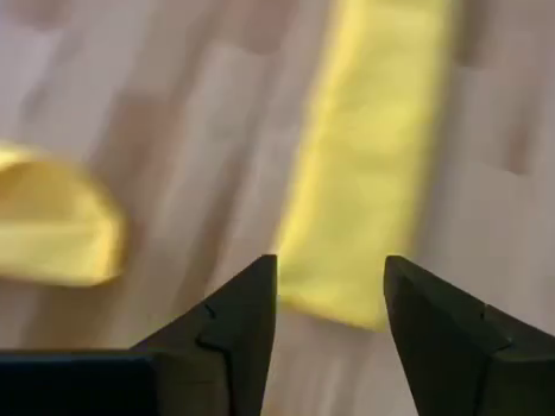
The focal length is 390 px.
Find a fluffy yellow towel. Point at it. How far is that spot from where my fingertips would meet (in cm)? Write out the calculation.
Where the fingertips would meet: at (338, 275), depth ≈ 11.0 cm
Fluffy yellow towel: at (348, 222), depth ≈ 22.2 cm
Forward = object depth − fingertip depth = 22.2 − 11.0 = 11.2 cm
Right of the fingertips ≈ 1.6 cm
Down from the fingertips ≈ -1.0 cm
Straight-line distance = √(forward² + right² + down²) = √(11.2² + 1.6² + (-1.0)²) = 11.4 cm
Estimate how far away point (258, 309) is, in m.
0.077
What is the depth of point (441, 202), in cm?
24.2
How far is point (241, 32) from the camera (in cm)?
23.6
